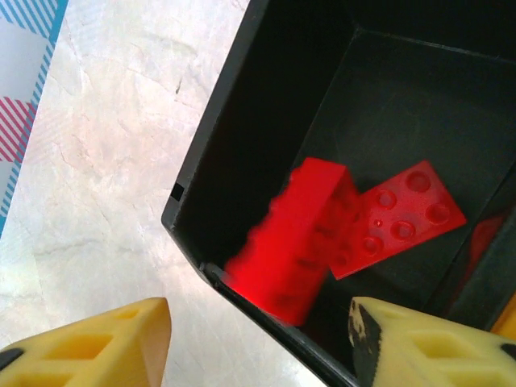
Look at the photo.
[request] Is the strip of image to the left of the black bin near <375, 86> narrower than the strip to its right?
[reply] No.
[request] If the black bin near <375, 86> gets towed away from the middle of the image, which side goes first, left or right?
[reply] Right.
